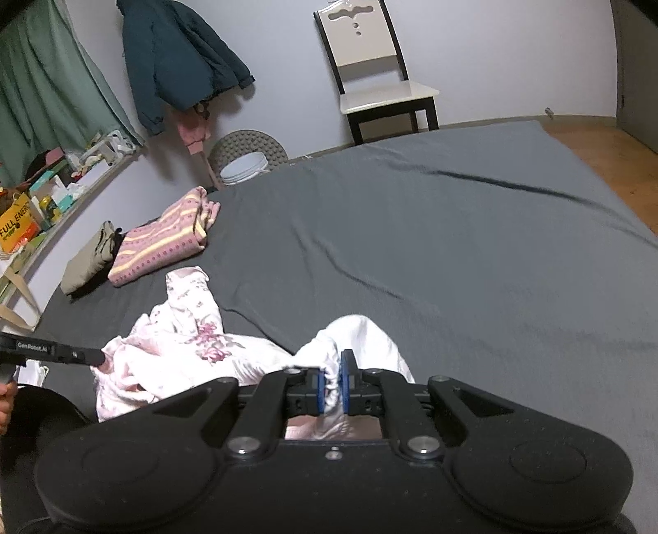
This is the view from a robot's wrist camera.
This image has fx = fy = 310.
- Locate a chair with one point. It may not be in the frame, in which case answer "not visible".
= <378, 78>
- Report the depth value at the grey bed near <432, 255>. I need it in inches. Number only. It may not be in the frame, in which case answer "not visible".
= 13.0
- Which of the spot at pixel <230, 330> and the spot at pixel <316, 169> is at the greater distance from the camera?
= spot at pixel <316, 169>
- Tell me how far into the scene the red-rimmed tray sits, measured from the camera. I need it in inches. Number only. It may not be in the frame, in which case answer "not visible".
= not visible
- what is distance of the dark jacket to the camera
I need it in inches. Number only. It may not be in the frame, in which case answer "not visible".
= 37.0
